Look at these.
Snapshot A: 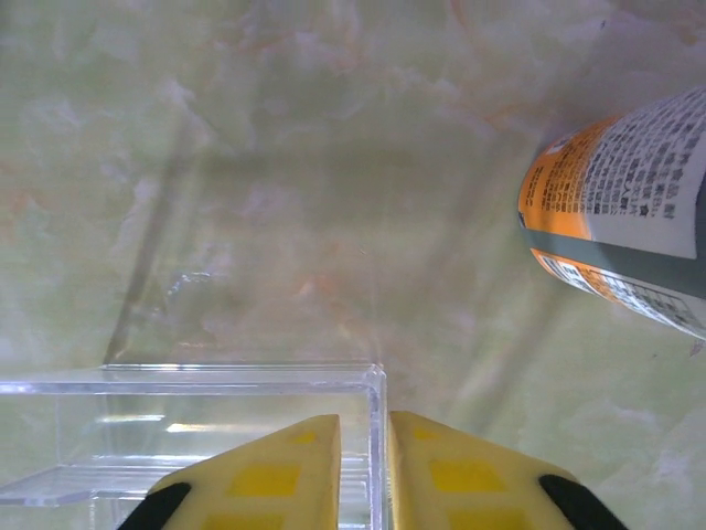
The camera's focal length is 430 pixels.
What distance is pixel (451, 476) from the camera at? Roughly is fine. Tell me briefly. The depth is 7 centimetres.
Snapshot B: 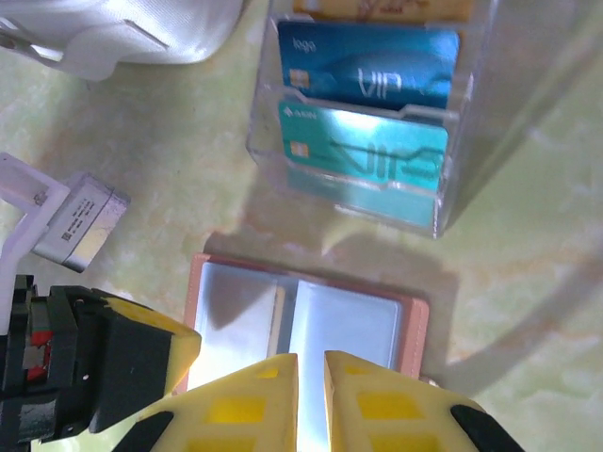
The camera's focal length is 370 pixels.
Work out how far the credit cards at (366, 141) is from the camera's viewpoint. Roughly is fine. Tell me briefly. The depth is 18 centimetres.
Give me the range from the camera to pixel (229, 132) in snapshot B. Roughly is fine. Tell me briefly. That's 26 centimetres.
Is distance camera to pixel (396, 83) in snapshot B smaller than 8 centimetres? no
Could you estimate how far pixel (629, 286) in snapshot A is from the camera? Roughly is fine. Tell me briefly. 9 centimetres.
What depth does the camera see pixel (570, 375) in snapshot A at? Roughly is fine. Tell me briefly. It's roughly 15 centimetres from the lens.
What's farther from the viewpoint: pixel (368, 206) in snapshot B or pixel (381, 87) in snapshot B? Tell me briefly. Pixel (368, 206) in snapshot B sits farther back.
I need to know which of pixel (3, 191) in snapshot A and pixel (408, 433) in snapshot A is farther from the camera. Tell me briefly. Pixel (3, 191) in snapshot A is deeper.
